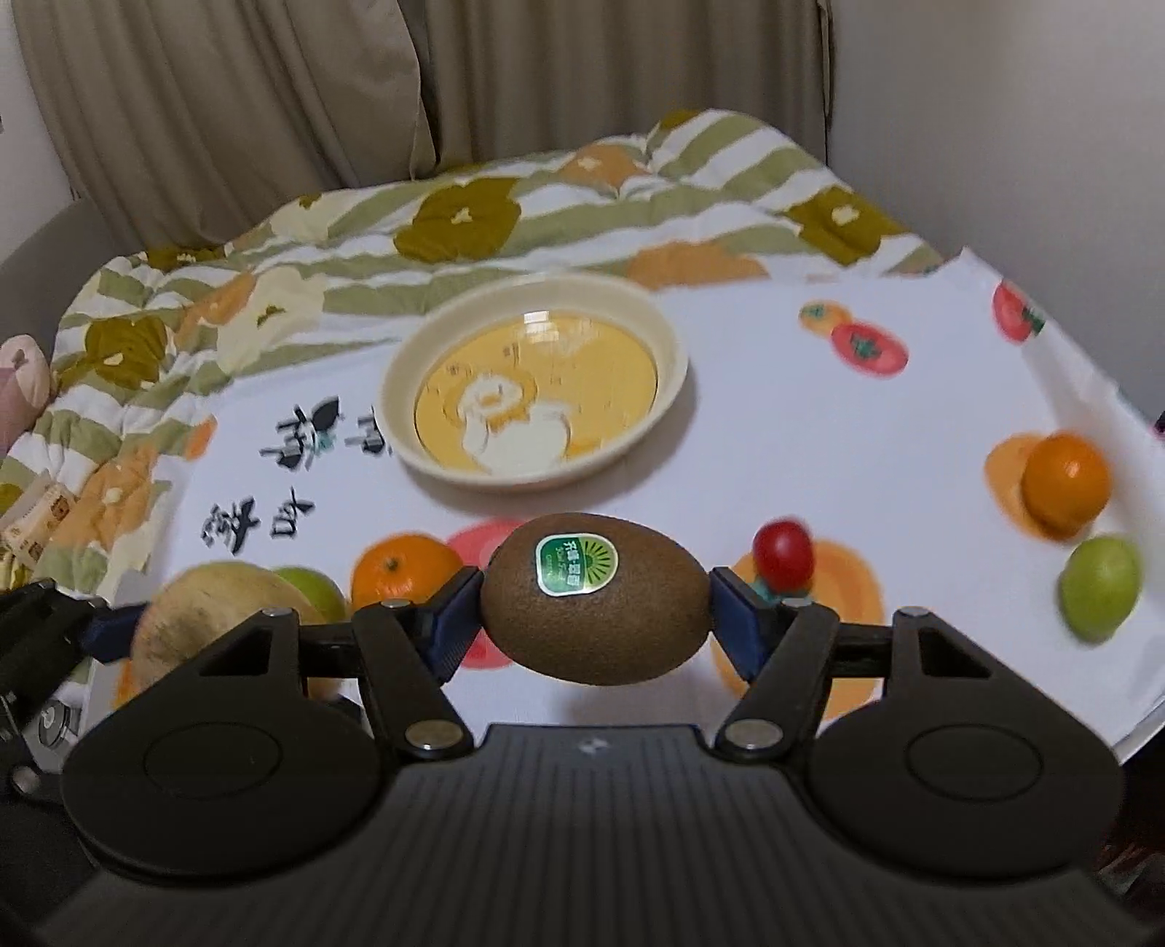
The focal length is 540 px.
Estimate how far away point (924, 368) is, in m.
0.34
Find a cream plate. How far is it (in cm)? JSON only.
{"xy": [528, 382], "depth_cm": 36.0}
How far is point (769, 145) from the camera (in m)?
0.94
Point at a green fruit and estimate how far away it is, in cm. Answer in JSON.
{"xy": [313, 583], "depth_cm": 23.4}
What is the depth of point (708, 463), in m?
0.31
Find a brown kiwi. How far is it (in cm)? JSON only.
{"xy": [645, 619], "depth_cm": 11.8}
